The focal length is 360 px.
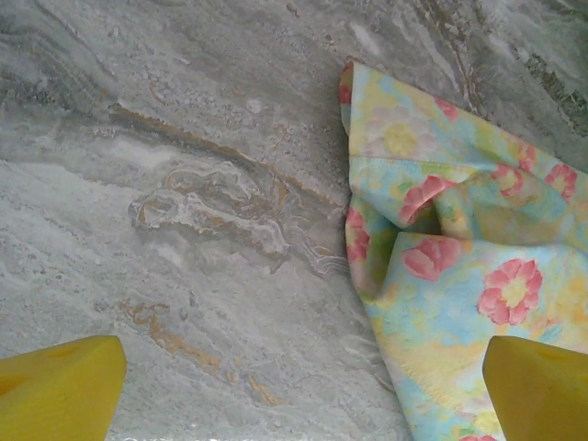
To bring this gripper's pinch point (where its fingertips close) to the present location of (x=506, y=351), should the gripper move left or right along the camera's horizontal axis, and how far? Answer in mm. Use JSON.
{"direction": "right", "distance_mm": 48}

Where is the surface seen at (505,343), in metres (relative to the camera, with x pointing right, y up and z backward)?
(0.050, -0.029, -0.086)

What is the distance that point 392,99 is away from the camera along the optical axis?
25.1 centimetres

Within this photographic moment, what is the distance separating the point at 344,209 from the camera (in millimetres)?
272

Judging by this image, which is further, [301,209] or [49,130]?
[301,209]

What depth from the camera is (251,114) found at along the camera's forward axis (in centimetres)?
24.9

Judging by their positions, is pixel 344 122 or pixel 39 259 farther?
pixel 344 122

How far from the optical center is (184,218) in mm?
228

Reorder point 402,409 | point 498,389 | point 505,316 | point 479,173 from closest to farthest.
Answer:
point 498,389 → point 505,316 → point 479,173 → point 402,409

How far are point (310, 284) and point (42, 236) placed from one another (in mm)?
166

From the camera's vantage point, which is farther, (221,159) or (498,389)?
(221,159)

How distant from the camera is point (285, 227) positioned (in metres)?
0.25

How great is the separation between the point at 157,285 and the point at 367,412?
0.589 feet

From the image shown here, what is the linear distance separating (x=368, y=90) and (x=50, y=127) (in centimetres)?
19.8

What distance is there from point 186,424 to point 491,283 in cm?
20.9

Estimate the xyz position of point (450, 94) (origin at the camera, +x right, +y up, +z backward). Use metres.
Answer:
(0.136, 0.113, -0.319)

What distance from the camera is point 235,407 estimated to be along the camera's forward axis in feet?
0.77

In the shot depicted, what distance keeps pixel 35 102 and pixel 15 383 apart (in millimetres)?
189

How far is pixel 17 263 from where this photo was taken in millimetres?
194

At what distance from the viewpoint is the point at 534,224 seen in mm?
284

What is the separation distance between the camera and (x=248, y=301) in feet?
0.79

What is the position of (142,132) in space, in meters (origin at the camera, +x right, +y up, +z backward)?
(-0.096, 0.055, -0.222)

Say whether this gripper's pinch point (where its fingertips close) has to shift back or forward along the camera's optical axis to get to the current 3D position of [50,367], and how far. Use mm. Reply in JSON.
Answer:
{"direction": "back", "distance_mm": 21}

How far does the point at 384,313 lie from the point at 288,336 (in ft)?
0.22

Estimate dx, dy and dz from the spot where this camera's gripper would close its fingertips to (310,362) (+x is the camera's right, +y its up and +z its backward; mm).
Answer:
(7, -65, -161)

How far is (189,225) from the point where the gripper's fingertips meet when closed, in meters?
0.16

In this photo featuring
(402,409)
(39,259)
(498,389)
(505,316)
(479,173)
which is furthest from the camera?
(402,409)
